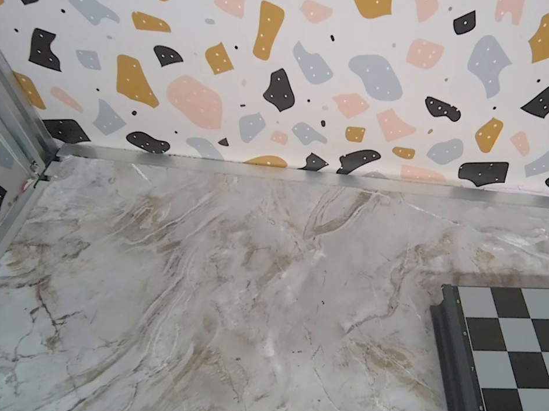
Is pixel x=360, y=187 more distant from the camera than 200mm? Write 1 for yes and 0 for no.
1
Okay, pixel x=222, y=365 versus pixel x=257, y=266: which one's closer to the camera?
pixel x=222, y=365
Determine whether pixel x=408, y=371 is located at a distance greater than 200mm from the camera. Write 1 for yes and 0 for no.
1
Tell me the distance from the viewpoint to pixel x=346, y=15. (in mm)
353
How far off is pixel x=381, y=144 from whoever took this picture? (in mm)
437
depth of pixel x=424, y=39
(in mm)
352
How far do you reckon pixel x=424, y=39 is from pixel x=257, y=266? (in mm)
246
